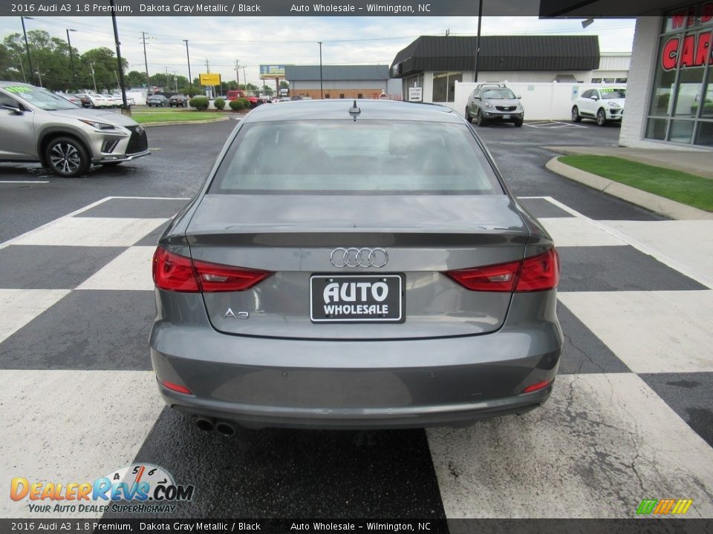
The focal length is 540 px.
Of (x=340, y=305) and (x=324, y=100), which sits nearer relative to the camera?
(x=340, y=305)

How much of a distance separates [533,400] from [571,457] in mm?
616

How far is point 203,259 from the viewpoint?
2.16 meters

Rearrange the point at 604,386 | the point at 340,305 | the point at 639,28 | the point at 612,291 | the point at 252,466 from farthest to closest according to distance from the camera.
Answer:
1. the point at 639,28
2. the point at 612,291
3. the point at 604,386
4. the point at 252,466
5. the point at 340,305

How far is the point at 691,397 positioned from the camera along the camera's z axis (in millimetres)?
3139

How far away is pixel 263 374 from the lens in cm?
207

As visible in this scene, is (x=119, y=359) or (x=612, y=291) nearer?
(x=119, y=359)

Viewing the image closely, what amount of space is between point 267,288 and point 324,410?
0.53 metres

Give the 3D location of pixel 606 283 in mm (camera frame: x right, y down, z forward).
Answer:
(2311, 155, 4992)

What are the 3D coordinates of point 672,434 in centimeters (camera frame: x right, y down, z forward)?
(163, 87, 279)

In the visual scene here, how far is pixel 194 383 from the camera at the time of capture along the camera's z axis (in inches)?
85.0

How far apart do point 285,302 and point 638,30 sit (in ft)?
55.1

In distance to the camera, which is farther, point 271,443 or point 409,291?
point 271,443

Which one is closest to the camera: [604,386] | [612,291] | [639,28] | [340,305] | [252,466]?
[340,305]

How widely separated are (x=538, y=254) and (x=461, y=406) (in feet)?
2.31

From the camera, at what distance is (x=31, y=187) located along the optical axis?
30.8 ft

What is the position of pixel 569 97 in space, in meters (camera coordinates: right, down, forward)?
(12.56, -10.02, 31.88)

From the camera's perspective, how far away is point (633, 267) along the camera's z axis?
5.41 meters

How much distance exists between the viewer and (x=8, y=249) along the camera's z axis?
229 inches

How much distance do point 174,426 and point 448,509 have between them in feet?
4.85

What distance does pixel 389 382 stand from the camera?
2057mm

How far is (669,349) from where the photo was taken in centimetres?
373

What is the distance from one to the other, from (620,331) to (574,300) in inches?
24.1
